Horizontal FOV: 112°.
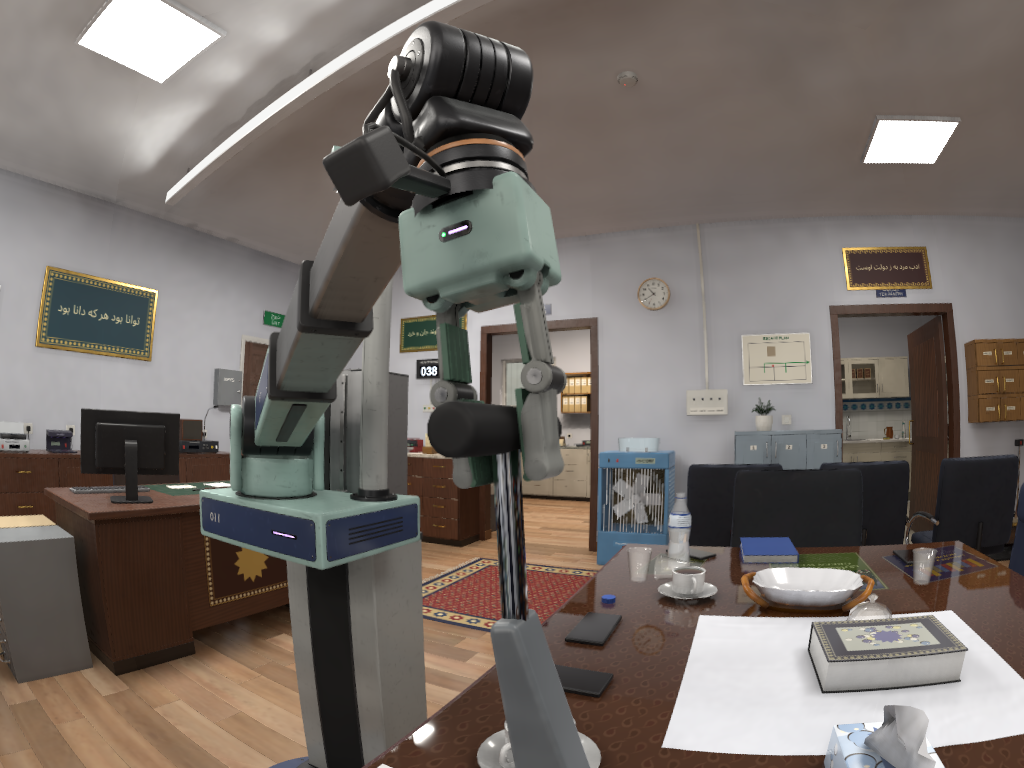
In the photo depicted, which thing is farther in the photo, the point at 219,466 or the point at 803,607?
the point at 219,466

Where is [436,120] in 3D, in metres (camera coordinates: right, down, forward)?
(-0.040, -0.138, 0.249)

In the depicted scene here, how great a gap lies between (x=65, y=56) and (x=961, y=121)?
17.133ft

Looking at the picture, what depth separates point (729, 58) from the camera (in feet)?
7.09

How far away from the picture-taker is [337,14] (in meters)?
1.90

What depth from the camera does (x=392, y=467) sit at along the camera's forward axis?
1095 millimetres

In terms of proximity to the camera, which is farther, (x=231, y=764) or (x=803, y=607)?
(x=231, y=764)

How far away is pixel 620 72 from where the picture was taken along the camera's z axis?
2.40m

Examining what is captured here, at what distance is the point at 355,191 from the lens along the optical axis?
191 millimetres

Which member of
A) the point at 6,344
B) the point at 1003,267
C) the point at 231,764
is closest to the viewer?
the point at 231,764

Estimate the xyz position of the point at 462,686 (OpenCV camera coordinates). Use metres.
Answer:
(-0.216, 1.322, 2.021)

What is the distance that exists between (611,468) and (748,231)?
2.47 meters

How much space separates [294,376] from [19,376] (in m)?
4.13

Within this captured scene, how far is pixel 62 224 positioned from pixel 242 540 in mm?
4238

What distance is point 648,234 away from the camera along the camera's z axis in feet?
15.26

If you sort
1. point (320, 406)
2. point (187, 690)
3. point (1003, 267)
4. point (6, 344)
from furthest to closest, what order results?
point (1003, 267)
point (6, 344)
point (187, 690)
point (320, 406)

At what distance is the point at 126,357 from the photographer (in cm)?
369.3

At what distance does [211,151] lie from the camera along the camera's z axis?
9.818 feet

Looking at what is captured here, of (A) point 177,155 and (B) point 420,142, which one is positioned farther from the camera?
(A) point 177,155

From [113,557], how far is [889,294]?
18.233ft

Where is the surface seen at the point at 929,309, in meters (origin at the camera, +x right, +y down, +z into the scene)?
(3.618, -0.646, 3.500)

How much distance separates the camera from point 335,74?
2.11m

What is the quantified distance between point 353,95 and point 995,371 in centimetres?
516.6
